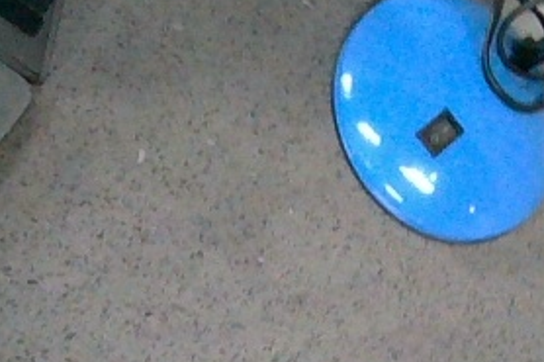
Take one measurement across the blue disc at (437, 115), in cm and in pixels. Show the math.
Physical size ≈ 13.5 cm
Edges: (367, 12), (513, 227)
Apparent size = √((513 - 367)² + (227 - 12)²) = 260 px
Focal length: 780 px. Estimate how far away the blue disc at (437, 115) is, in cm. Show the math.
Depth = focal length × physical size / apparent size = 780 × 13.5 / 260 = 40.5 cm
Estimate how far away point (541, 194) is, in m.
0.42
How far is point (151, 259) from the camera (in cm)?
33.8
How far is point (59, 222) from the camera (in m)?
0.33
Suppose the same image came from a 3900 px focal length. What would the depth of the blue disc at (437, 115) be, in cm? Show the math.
Depth = focal length × physical size / apparent size = 3900 × 13.5 / 260 = 202.5 cm
